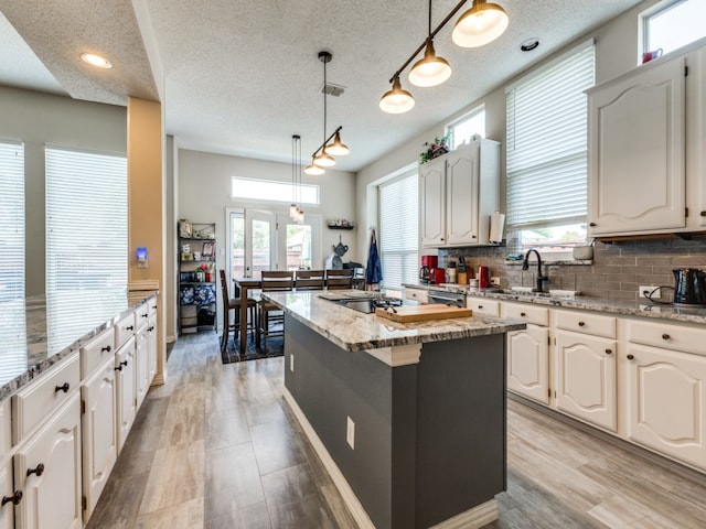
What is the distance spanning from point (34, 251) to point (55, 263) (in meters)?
0.22

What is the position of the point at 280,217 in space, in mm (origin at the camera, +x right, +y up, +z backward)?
(-1377, 893, -6145)

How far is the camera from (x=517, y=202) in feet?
10.8

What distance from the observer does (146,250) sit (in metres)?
3.03

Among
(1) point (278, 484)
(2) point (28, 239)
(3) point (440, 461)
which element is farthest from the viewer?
(2) point (28, 239)

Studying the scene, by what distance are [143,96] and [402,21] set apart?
7.85 feet

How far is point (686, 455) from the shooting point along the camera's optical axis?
1693 millimetres

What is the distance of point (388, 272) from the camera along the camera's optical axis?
19.9 ft

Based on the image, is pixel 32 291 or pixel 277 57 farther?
pixel 32 291

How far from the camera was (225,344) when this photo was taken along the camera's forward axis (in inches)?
164

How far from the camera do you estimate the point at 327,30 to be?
2633 millimetres

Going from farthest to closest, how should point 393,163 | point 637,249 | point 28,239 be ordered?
point 393,163
point 28,239
point 637,249

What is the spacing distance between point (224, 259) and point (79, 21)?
400 cm

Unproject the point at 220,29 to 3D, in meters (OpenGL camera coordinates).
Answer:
(-1.09, 1.92, -2.63)

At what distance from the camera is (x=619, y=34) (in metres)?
2.46

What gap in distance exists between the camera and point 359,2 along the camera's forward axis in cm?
235

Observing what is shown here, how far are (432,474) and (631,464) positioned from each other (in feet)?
4.64

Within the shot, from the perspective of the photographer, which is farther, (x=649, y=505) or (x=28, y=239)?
(x=28, y=239)

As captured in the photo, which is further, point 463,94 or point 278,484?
point 463,94

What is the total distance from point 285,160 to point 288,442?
512 cm

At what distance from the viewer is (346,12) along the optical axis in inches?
96.0

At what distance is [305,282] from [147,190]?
1993mm

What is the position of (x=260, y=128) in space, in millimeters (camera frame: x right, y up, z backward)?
(-1312, 1940, -4594)
